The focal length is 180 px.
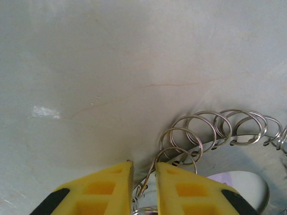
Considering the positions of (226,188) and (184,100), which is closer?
(226,188)

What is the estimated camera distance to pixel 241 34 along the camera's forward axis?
8.1 centimetres

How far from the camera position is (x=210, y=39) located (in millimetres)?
80

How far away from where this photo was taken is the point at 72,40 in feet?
0.230

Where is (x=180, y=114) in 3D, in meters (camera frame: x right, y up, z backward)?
(0.020, -0.004, -0.093)

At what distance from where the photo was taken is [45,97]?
7.7cm

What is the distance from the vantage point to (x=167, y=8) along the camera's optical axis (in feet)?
0.234

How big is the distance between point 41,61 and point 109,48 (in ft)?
0.093

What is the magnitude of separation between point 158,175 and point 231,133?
0.047m

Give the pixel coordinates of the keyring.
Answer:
[216,129]

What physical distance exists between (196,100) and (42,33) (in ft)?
0.245

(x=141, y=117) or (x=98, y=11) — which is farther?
(x=141, y=117)

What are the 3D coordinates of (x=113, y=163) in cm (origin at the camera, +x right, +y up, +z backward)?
(-1.6, -3.1, -9.8)

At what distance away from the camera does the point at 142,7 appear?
70mm

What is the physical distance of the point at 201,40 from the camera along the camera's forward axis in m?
0.079

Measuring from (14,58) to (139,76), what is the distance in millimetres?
51

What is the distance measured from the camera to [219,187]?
0.066 m
